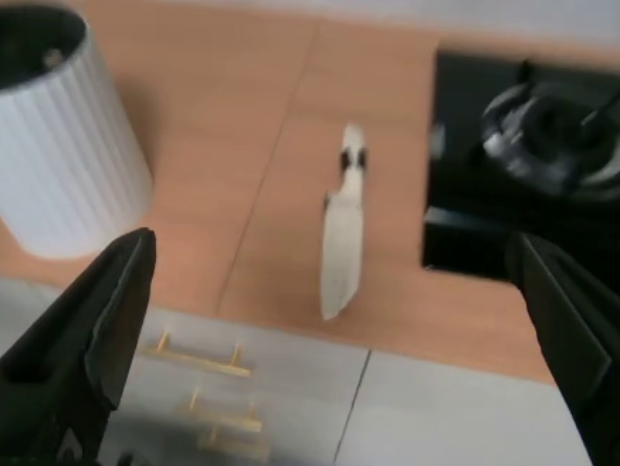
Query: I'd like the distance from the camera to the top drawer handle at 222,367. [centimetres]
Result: 57.2 cm.
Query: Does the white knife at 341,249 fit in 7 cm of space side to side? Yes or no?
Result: Yes
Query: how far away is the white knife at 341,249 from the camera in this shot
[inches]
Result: Depth: 19.2 in.
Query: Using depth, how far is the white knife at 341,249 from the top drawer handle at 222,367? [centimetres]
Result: That's roughly 21.6 cm.
